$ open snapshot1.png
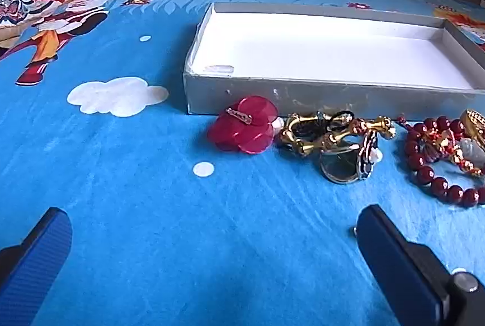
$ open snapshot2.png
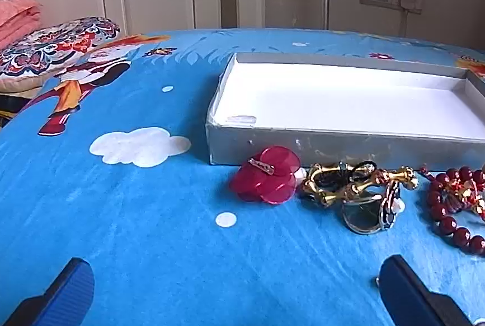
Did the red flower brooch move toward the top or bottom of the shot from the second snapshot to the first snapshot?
top

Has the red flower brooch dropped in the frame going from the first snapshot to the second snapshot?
yes

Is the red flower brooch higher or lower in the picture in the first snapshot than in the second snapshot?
higher

